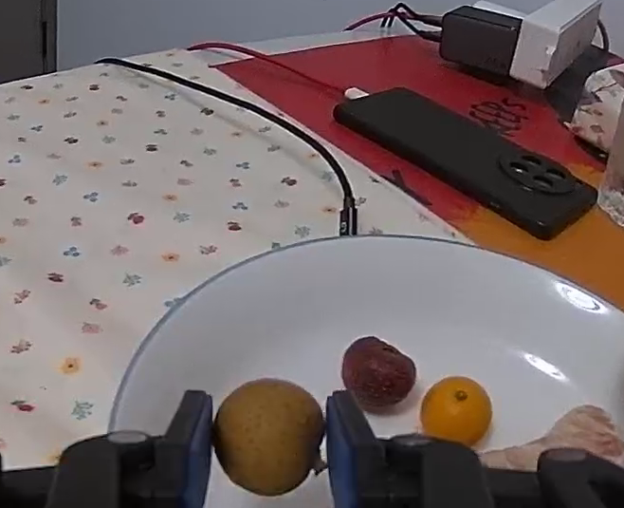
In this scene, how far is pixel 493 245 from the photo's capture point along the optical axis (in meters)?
0.37

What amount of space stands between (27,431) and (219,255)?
0.414 feet

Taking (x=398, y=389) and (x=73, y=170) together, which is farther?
(x=73, y=170)

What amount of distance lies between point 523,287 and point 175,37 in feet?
4.17

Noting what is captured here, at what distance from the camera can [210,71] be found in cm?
48.4

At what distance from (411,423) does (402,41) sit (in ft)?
1.48

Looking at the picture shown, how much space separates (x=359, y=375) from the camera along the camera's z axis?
0.24 meters

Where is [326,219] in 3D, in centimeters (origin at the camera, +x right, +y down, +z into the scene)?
(0.7, -1.7, 35.4)

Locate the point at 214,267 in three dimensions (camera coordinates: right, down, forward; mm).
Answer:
(-43, 6, 311)

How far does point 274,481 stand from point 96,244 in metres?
0.20

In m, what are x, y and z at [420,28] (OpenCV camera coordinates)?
(0.099, -0.200, 0.605)

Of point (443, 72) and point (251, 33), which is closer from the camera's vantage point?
point (443, 72)

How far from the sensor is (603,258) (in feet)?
1.23

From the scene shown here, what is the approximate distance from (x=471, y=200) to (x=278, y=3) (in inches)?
33.67

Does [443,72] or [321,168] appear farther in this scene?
[443,72]

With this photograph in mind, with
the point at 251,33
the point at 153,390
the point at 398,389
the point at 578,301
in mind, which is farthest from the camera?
the point at 251,33

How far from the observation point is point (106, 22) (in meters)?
1.60

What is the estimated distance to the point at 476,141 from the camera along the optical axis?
0.44m

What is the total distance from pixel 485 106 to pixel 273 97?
167 millimetres

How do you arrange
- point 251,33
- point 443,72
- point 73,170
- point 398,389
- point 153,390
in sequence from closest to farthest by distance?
point 153,390
point 398,389
point 73,170
point 443,72
point 251,33

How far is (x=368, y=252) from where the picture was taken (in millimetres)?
273

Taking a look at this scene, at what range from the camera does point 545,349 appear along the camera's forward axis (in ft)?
0.87

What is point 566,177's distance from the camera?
1.376 ft
